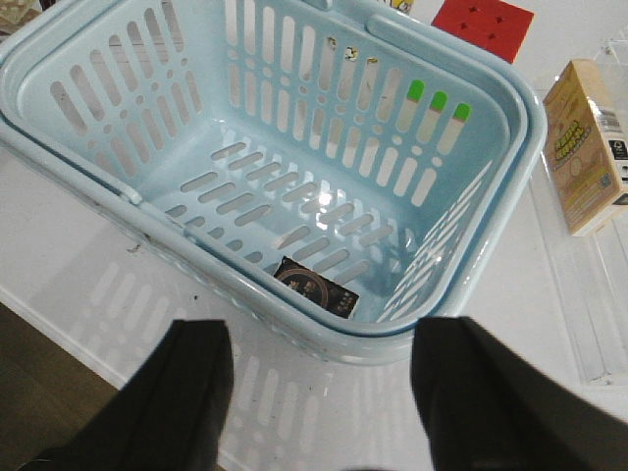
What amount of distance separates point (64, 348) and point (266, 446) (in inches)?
7.29

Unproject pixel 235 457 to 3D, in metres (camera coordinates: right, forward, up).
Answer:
(-0.058, 0.374, -0.179)

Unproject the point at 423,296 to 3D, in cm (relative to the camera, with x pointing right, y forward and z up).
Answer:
(6.0, 25.6, -3.8)

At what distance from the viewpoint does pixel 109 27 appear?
34.7 centimetres

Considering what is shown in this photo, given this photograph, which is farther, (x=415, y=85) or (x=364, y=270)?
(x=364, y=270)

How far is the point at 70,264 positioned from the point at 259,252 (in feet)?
0.554

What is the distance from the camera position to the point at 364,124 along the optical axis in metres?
0.416

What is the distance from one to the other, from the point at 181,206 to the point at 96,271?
94 mm

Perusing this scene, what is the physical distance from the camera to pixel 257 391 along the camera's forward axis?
0.397 metres

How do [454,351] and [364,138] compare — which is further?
[364,138]

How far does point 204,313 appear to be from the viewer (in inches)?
16.64

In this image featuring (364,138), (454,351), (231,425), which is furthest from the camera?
(364,138)

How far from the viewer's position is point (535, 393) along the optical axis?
0.263 ft

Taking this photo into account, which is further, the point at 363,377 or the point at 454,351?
the point at 363,377

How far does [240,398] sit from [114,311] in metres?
0.133

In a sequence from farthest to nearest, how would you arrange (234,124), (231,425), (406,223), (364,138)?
1. (234,124)
2. (406,223)
3. (364,138)
4. (231,425)

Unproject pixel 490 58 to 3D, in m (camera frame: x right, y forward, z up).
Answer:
(0.119, 0.325, 0.110)

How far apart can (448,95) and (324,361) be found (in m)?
0.235

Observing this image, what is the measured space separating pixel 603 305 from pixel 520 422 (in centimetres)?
44.0

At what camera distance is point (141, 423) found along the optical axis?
0.261 ft

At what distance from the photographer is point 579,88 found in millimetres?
465

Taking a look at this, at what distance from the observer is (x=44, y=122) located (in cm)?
32.4

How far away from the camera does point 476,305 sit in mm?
441
